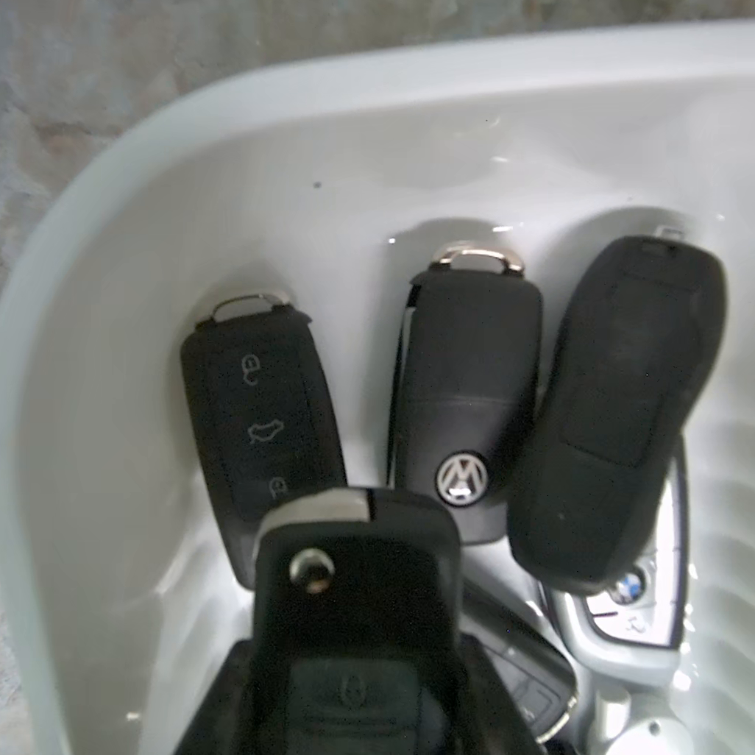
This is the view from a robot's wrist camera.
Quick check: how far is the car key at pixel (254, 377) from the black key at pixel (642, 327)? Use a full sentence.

In the real scene, the car key at pixel (254, 377) and the black key at pixel (642, 327) are separated by 8.7 centimetres, point to point.

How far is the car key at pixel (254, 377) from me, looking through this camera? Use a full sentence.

Relative to the camera, the car key at pixel (254, 377) sits at a depth of 11.2 centimetres.

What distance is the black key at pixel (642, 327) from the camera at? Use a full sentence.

In this image, the depth of the black key at pixel (642, 327) is roughly 10.9 centimetres.

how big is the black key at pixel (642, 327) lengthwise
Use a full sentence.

Taking its longest dimension, the black key at pixel (642, 327) measures about 7.7 centimetres.

